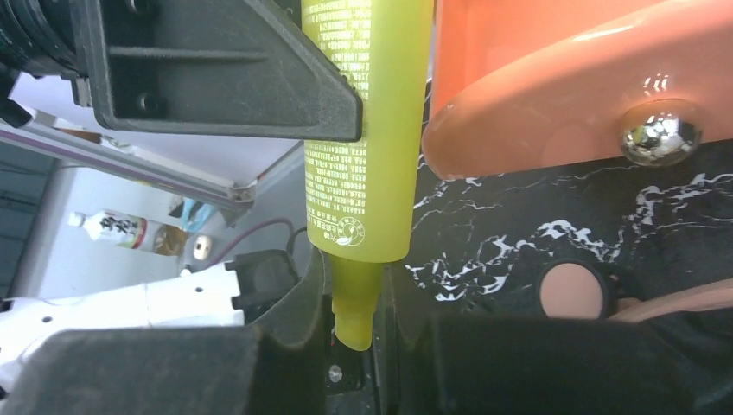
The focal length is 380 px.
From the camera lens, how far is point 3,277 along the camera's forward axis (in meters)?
1.789

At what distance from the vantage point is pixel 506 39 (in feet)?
0.676

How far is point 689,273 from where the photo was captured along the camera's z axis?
0.260 m

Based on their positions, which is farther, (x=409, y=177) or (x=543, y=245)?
(x=543, y=245)

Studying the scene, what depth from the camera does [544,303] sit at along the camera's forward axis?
10.92 inches

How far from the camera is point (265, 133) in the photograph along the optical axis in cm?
11.4

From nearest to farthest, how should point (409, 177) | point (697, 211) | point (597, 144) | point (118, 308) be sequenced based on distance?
point (409, 177)
point (597, 144)
point (697, 211)
point (118, 308)

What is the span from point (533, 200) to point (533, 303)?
0.095m

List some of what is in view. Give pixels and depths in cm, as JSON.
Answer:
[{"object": "metal stud", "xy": [661, 130], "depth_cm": 11.8}]

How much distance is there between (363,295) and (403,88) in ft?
0.233

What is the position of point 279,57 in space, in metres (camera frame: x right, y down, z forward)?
(-0.025, -0.044, 0.107)

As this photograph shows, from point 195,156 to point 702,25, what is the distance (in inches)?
27.32

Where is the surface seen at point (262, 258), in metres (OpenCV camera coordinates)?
(-0.112, 0.050, 0.399)

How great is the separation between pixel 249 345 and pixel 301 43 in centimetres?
8.6

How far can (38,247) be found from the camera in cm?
176.1

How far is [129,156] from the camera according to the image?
0.616 m

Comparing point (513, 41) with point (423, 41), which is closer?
point (423, 41)

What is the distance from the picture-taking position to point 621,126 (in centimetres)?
12.8
